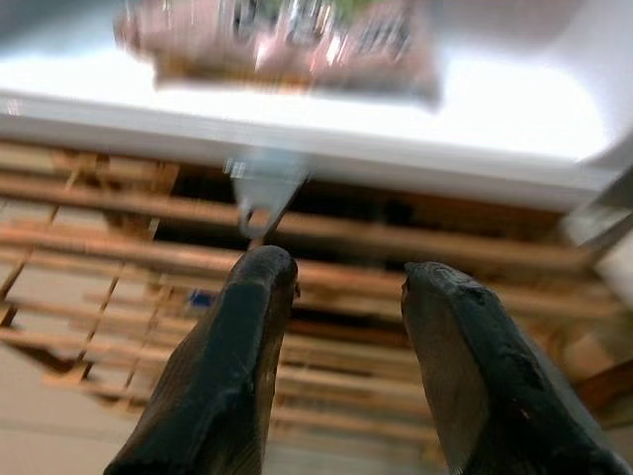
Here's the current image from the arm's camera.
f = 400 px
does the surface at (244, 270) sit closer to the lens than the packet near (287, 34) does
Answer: yes
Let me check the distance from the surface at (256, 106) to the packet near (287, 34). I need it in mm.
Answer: approximately 34 mm
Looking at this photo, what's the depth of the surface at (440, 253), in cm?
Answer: approximately 18.5 cm
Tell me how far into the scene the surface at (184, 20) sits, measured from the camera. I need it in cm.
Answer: approximately 17.0 cm
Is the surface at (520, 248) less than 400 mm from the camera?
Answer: yes
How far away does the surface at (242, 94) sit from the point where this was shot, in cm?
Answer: approximately 18.1 cm
